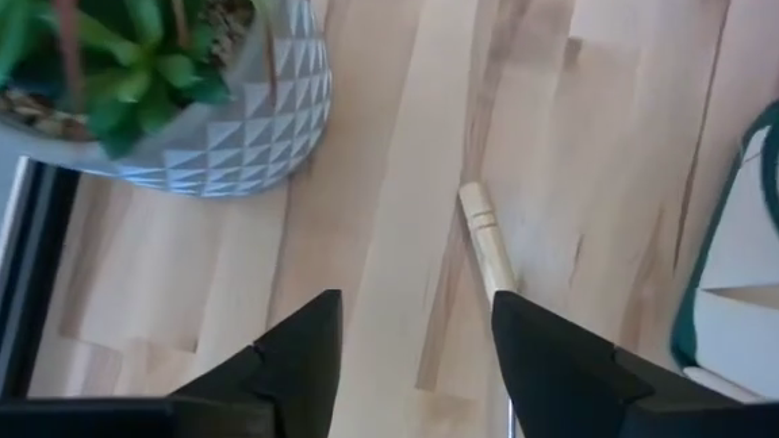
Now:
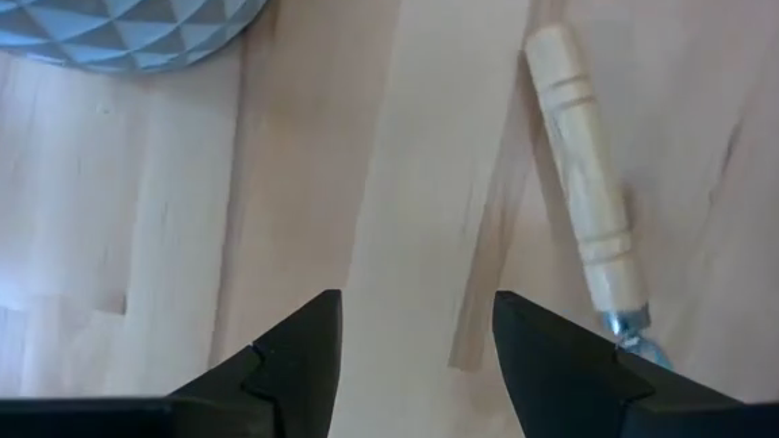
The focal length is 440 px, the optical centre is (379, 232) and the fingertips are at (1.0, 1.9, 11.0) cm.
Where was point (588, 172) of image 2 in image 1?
[494, 266]
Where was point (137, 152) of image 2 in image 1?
[215, 245]
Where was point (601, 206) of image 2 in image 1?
[501, 285]
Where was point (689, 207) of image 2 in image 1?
[557, 287]
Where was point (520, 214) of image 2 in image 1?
[458, 291]
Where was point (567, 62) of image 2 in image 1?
[481, 203]
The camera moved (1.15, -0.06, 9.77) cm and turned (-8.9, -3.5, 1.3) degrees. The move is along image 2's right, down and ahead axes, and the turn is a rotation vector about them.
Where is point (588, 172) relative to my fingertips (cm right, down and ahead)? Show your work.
Same point in image 1: (494, 266)
Lens distortion: small
Corrected for the turn = (494, 266) rotated by (8.9, 3.5, -1.3) degrees = (523, 195)
Parallax in x = 523 − 588 = -65 px
Pixels from centre = 523 − 379 = 144 px
Depth = (focal length × move right − pixels from centre × move ahead) / parallax = (440 × 1.15 − 144 × 9.77) / (-65) = (506 − 1406.88) / (-65) = -900.88 / (-65) = 13.9 cm
Right of the camera = (x − centre x) × depth / focal length = (588 − 379) × 13.9 / 440 = 6.6 cm
Down from the camera = (y − centre y) × depth / focal length = (172 − 232) × 13.9 / 440 = -1.9 cm
From the fingertips = (right, down, depth) − fingertips = (6.6, -1.9, 13.9) − (1.0, 1.9, 11.0) = (5.6, -3.8, 2.9) cm
Would closing now pinch that exact spot? no
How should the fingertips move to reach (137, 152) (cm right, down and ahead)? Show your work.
Same point in image 1: (215, 245)
Lens distortion: small
Corrected for the turn = (215, 245) rotated by (8.9, 3.5, -1.3) degrees = (244, 180)
Parallax in x = 244 − 137 = 107 px
Pixels from centre = 244 − 379 = -135 px
Depth = (focal length × move right − pixels from centre × move ahead) / parallax = (440 × 1.15 − (-135) × 9.77) / 107 = (506 − (-1318.95)) / 107 = 1824.95 / 107 = 17.1 cm
Right of the camera = (x − centre x) × depth / focal length = (137 − 379) × 17.1 / 440 = -9.4 cm
Down from the camera = (y − centre y) × depth / focal length = (152 − 232) × 17.1 / 440 = -3.1 cm
From the fingertips = (right, down, depth) − fingertips = (-9.4, -3.1, 17.1) − (1.0, 1.9, 11.0) = (-10.4, -5.0, 6.1) cm
Would closing now pinch that exact spot? no
